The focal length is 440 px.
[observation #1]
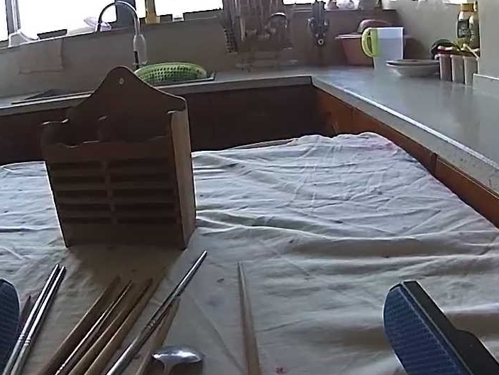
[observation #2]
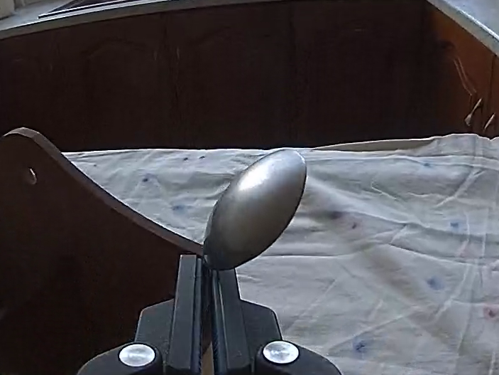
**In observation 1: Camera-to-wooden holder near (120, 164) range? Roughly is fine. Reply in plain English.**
About 430 mm from the camera.

